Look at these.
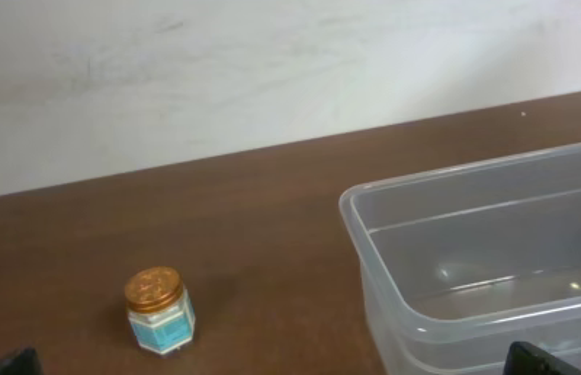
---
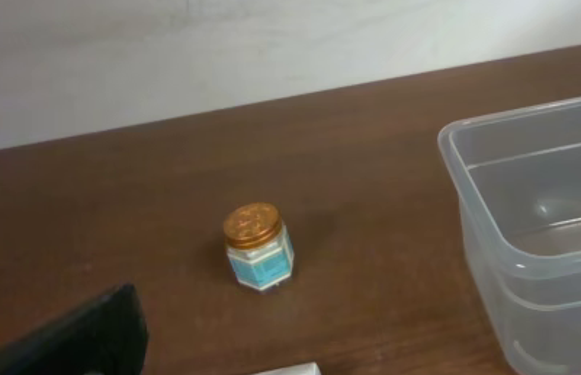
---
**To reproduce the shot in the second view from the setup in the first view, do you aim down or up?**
down

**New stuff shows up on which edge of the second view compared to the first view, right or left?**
left

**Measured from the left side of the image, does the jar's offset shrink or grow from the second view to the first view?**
shrink

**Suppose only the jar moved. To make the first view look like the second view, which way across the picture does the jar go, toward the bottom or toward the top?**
toward the top

